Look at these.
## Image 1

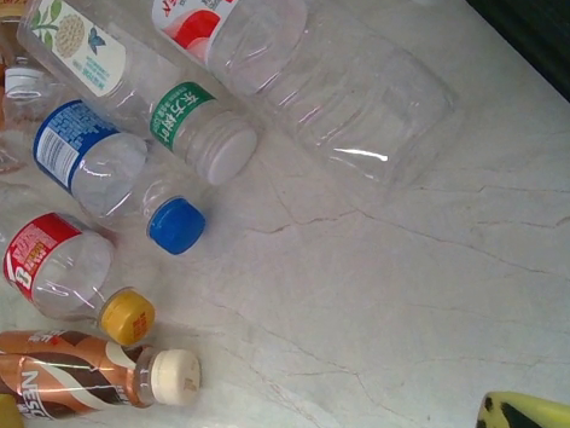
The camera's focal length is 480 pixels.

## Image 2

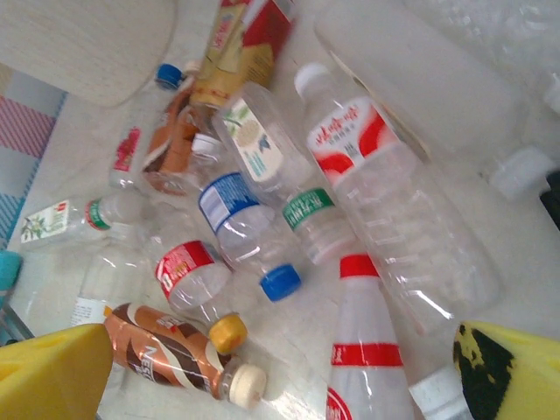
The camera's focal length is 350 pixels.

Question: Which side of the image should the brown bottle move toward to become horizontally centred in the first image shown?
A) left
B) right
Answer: B

